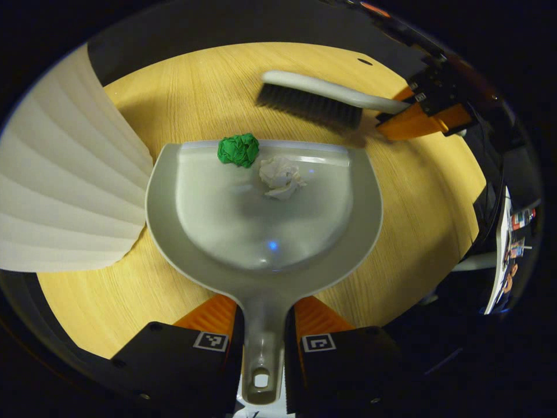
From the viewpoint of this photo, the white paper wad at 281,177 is 15.0 cm away.
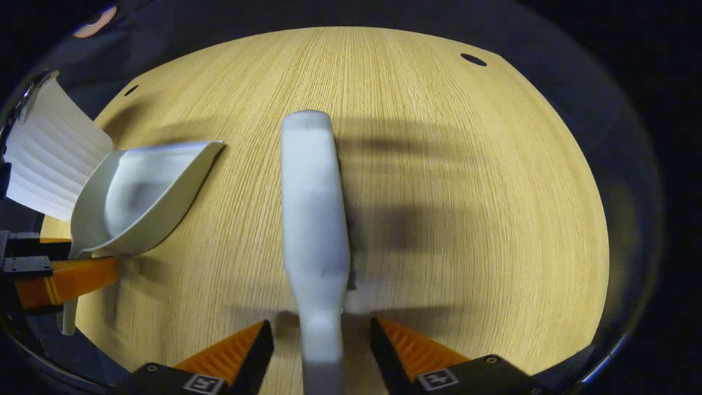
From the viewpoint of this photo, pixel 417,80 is 22.4 cm away.
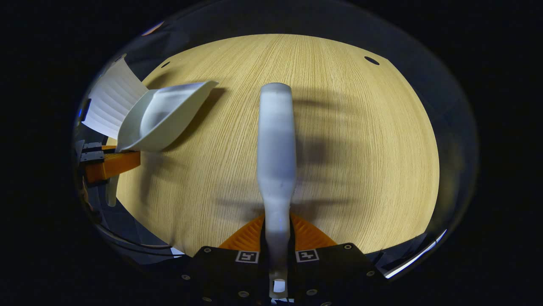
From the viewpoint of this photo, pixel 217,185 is 15.5 cm away.
